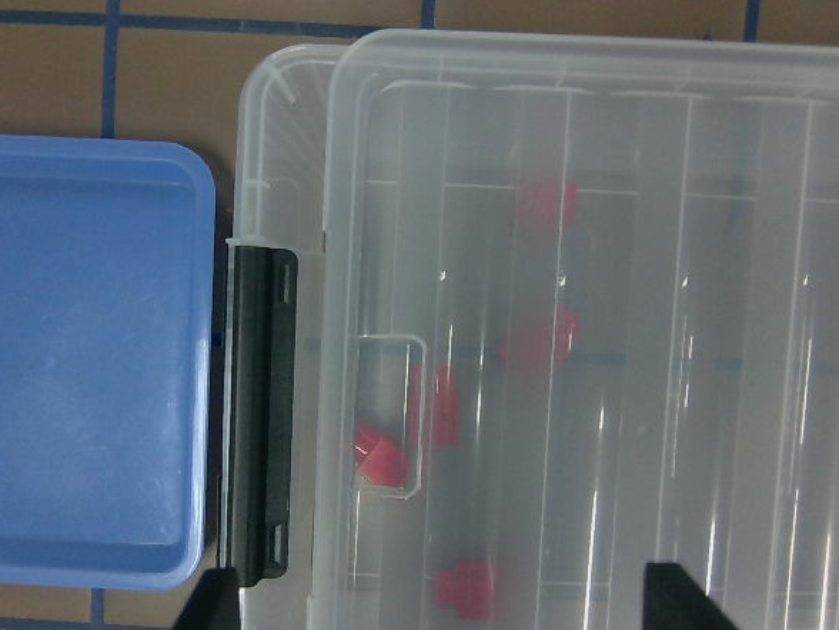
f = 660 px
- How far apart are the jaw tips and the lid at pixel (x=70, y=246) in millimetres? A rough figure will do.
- 450 mm in a straight line.
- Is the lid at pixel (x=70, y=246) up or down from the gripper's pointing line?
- It's up.
